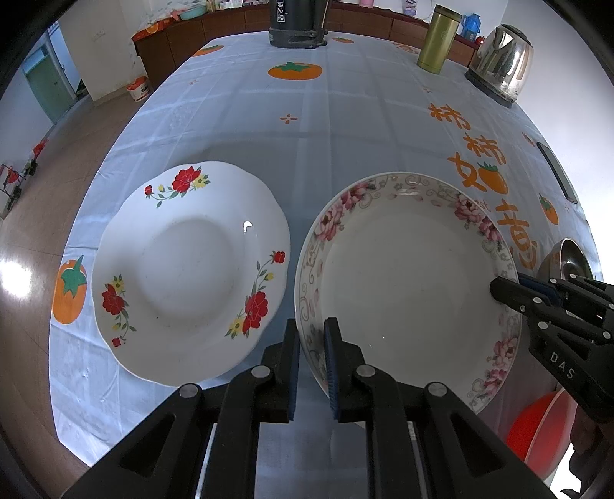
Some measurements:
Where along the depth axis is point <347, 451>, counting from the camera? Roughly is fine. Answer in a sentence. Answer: Looking through the camera, point <347, 451> is about 13 cm away.
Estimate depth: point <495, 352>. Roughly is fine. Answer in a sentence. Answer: Point <495, 352> is at a depth of 13 cm.
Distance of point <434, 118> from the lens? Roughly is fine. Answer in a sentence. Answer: In this image, the depth of point <434, 118> is roughly 26 cm.
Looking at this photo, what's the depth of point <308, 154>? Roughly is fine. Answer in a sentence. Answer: In camera coordinates, point <308, 154> has a depth of 22 cm.
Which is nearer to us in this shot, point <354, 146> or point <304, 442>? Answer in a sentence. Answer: Depth-wise, of point <354, 146> and point <304, 442>, the nearer is point <304, 442>.
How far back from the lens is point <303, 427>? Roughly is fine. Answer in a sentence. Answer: From the lens, point <303, 427> is about 14 cm away.
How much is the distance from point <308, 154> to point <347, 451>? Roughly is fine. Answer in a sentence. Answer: distance from point <308, 154> to point <347, 451> is roughly 27 cm
